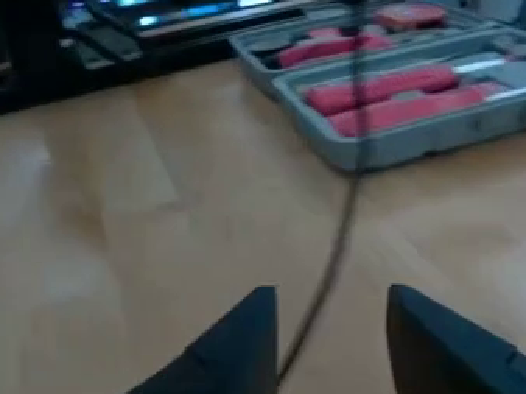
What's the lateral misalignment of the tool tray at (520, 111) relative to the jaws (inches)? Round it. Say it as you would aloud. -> Five inches right
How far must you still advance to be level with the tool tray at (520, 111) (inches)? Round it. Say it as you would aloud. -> Eight inches
